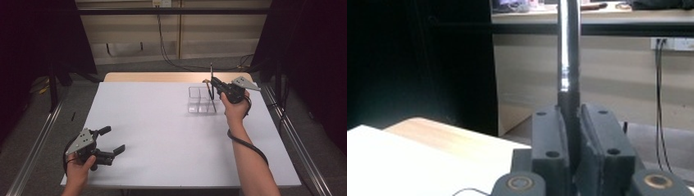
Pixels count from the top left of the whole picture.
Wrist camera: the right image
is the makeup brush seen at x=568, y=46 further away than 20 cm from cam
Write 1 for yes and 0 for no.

0

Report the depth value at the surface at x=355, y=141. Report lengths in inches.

20.4 in

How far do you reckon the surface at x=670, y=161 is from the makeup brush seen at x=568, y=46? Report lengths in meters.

1.573 m

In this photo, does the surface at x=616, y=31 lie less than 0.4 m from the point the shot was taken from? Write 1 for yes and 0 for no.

0

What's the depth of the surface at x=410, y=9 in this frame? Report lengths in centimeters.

141.9 cm

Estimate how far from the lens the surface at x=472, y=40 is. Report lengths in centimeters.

135.5 cm

